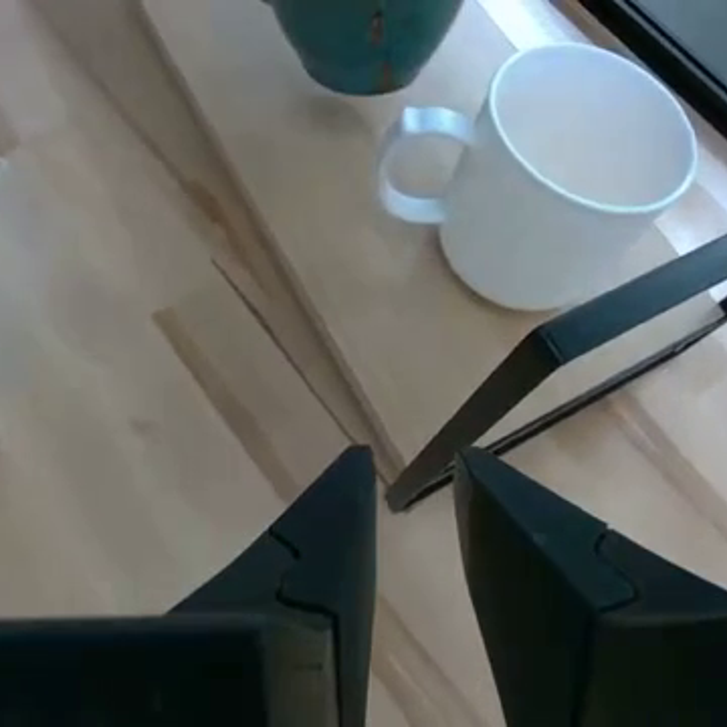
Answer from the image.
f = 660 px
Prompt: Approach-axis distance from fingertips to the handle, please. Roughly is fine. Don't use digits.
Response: seventeen centimetres

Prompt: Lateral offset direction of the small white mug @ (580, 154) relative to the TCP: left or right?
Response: right

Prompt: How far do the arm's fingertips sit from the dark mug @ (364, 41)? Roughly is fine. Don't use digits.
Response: twenty-three centimetres

